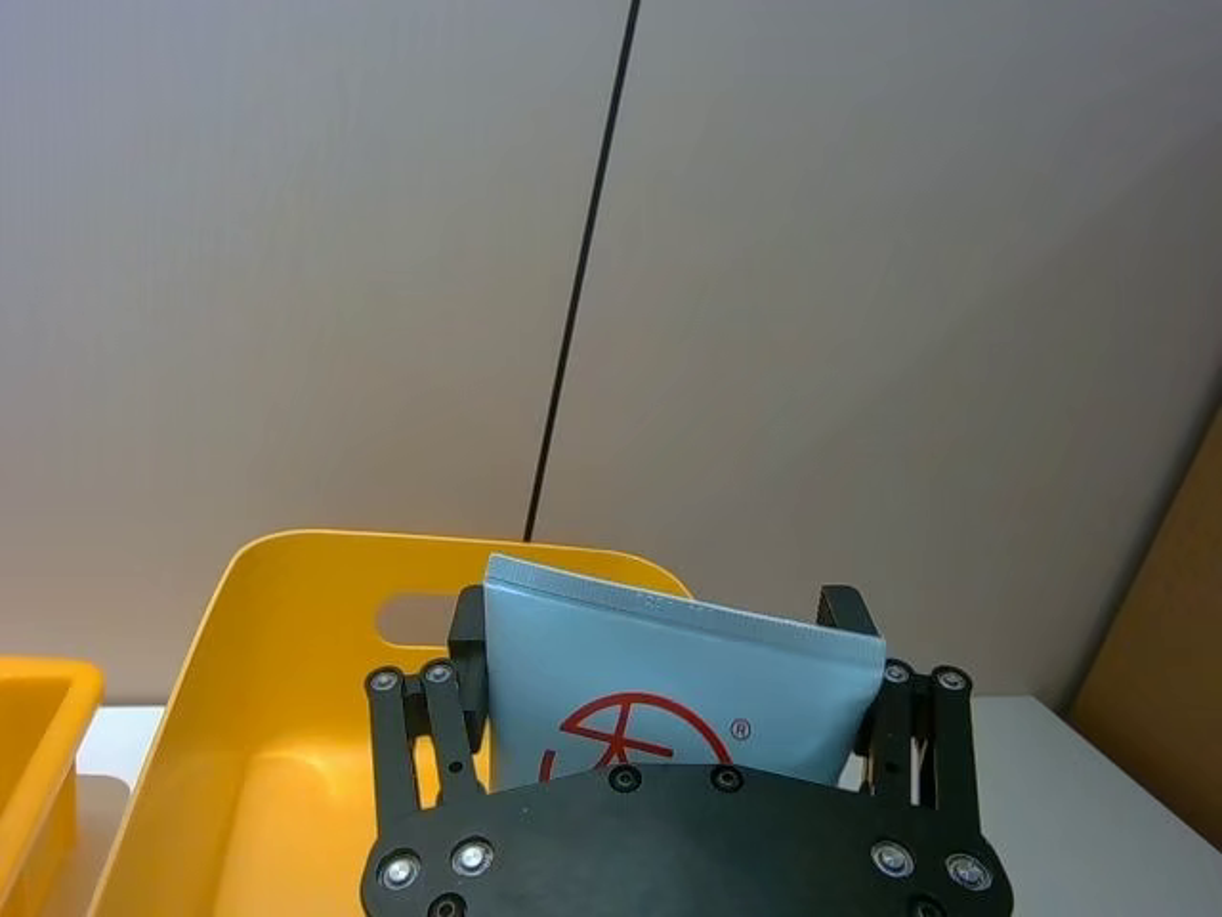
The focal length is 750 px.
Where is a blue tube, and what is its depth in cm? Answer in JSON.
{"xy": [734, 667], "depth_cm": 14.4}
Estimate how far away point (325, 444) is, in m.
0.355
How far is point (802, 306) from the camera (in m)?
0.395
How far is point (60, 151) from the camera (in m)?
0.284
